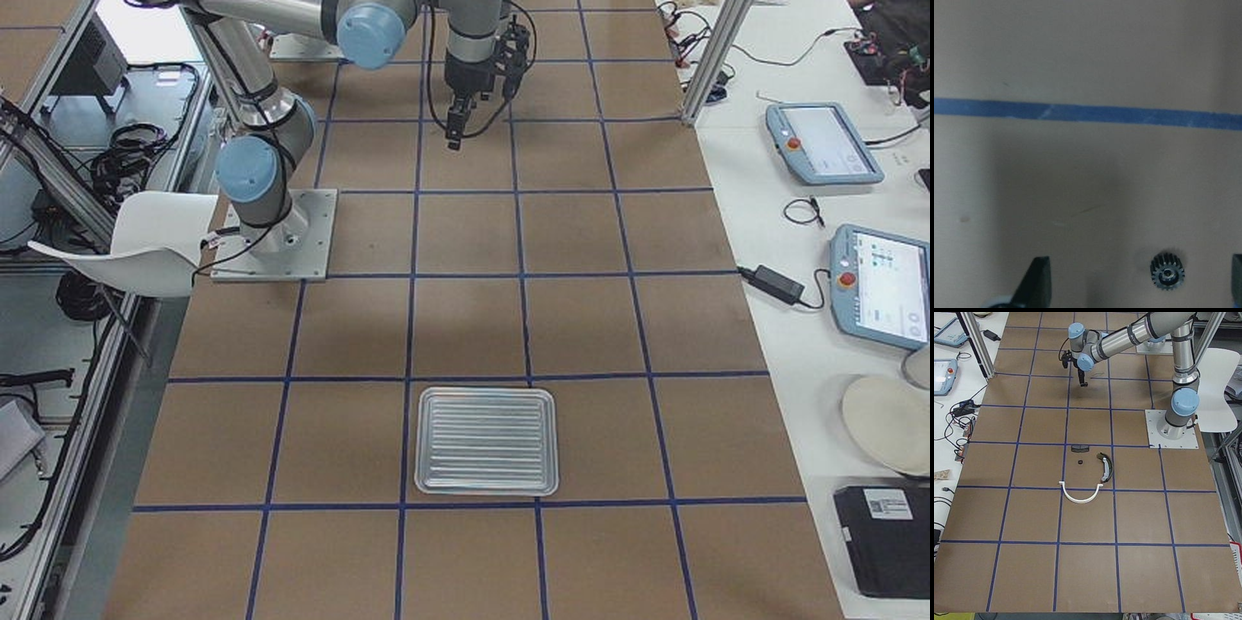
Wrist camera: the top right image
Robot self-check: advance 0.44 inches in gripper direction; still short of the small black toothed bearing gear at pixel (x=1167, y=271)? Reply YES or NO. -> YES
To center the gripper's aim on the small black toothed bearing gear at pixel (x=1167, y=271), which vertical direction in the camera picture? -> Down
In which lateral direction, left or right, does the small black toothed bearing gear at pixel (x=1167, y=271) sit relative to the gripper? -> Right
